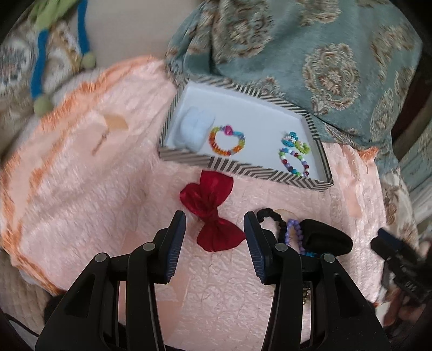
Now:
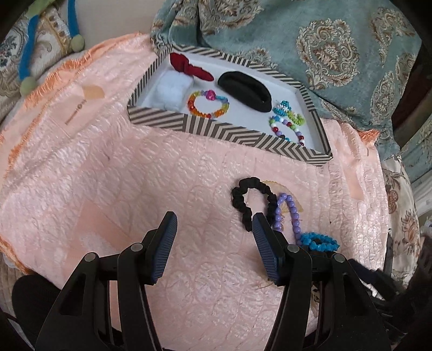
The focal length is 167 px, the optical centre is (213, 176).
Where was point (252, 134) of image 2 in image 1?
[266, 171]
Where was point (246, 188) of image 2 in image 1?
[262, 217]
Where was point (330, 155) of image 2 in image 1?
[331, 182]
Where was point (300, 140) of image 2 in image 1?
[306, 169]
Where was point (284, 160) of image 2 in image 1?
[292, 189]
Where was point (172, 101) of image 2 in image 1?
[196, 139]
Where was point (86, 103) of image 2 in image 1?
[110, 134]
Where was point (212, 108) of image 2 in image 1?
[231, 144]
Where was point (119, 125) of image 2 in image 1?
[151, 162]
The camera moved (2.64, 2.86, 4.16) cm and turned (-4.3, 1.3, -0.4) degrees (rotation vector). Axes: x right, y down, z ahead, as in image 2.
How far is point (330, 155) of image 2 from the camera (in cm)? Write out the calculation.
Match in image 1: (331, 182)
Lens distortion: too large to triangulate
Depth by eye ≈ 24.1 cm
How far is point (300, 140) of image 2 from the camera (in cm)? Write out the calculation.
Match in image 1: (306, 169)
Lens distortion: too large to triangulate
Depth by eye ≈ 26.9 cm
